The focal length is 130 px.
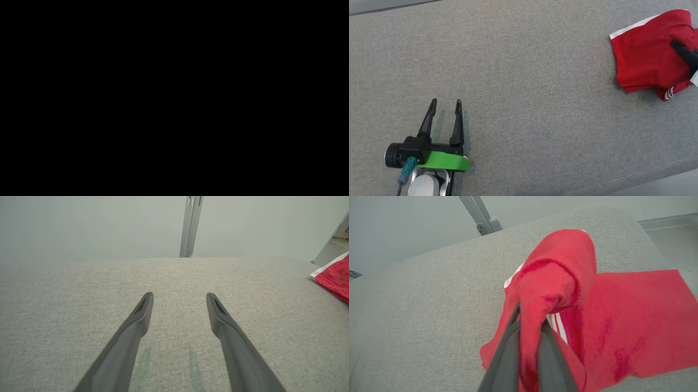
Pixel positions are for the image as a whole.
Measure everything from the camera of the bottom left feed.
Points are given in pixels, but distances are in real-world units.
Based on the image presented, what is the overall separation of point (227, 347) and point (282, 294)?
0.250 metres

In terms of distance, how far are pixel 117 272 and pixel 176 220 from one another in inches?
16.77

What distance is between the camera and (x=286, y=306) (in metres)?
0.218

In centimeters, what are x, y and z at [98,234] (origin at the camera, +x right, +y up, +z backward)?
(-31.2, 22.0, -52.1)

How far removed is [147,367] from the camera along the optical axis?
0.124m

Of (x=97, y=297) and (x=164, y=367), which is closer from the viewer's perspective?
(x=164, y=367)

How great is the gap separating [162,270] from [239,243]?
2.020 feet

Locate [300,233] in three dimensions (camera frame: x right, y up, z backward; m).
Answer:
(0.749, 0.328, -0.761)

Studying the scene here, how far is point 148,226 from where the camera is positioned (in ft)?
1.812

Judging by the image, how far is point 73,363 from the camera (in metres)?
0.119

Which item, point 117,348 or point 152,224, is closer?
point 117,348

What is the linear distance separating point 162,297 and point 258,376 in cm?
16.4

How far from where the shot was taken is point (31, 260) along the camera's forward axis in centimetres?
50.9

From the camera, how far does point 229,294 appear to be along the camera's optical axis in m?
0.227

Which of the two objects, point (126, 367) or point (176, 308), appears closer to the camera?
point (126, 367)

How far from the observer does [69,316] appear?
0.525 feet

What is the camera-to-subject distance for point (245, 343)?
0.063m

